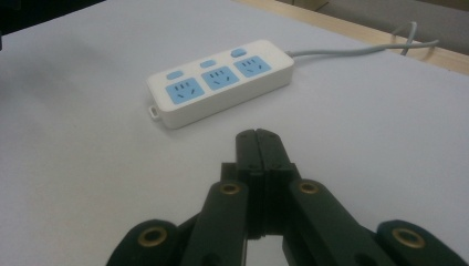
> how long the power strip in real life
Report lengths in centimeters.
16.7 centimeters.
